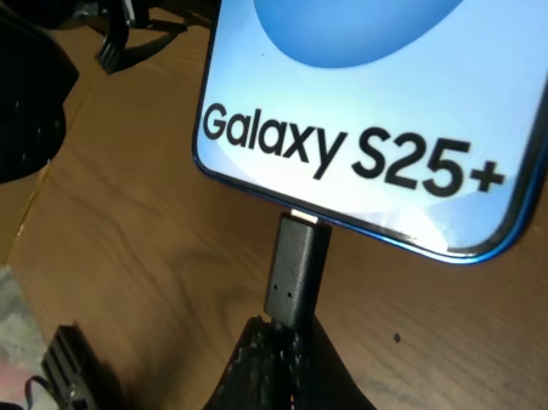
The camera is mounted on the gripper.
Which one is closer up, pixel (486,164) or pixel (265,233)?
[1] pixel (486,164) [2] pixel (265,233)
[1] pixel (486,164)
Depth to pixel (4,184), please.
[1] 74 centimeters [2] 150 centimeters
[1] 74 centimeters
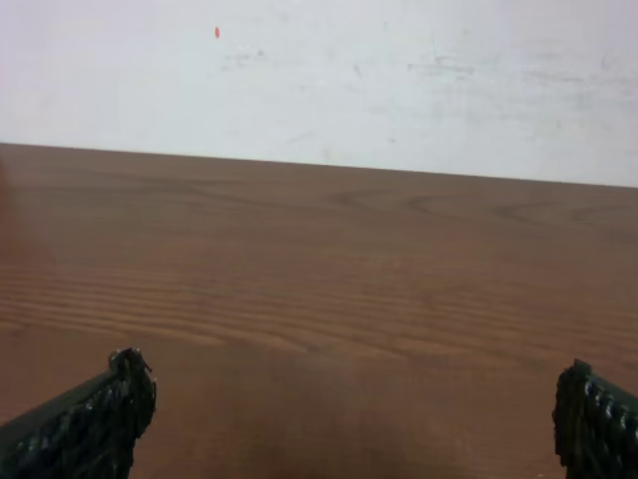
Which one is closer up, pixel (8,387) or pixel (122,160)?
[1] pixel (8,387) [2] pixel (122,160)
[1] pixel (8,387)
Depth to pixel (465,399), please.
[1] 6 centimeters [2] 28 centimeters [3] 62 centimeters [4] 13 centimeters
[2] 28 centimeters
